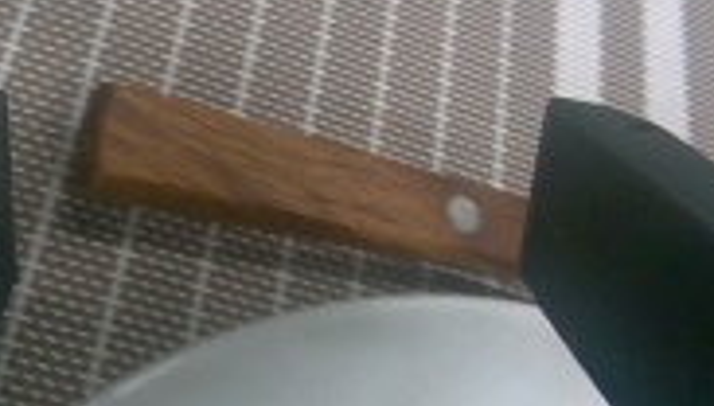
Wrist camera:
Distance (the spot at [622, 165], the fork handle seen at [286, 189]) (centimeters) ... 5.0
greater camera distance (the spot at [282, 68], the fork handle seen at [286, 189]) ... spot at [282, 68]
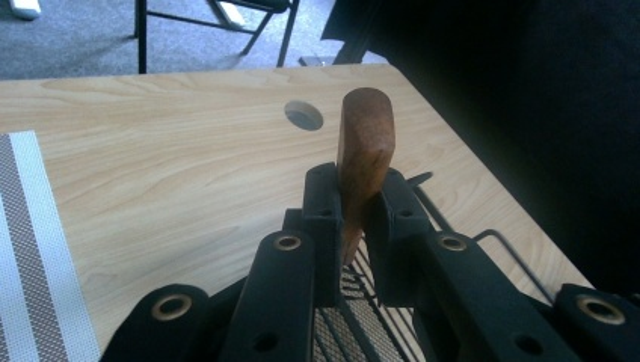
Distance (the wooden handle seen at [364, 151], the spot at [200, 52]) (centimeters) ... 141.4
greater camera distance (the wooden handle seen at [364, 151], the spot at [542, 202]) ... spot at [542, 202]
